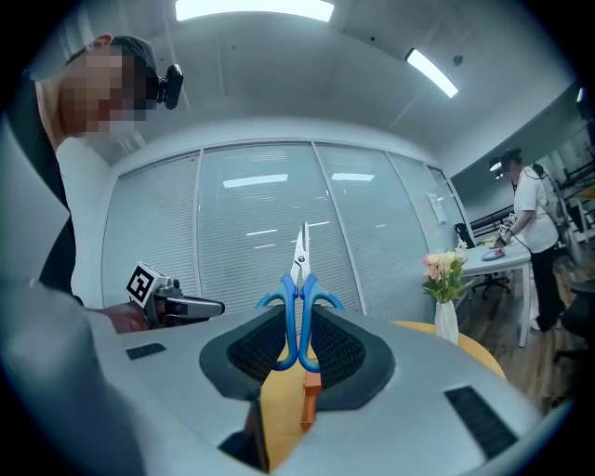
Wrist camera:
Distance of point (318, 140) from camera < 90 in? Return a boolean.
True

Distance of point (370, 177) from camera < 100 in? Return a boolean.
True

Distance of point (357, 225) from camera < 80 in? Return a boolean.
True

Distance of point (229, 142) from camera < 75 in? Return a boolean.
True

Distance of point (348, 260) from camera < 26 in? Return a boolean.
False

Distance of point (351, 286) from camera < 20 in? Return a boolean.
False

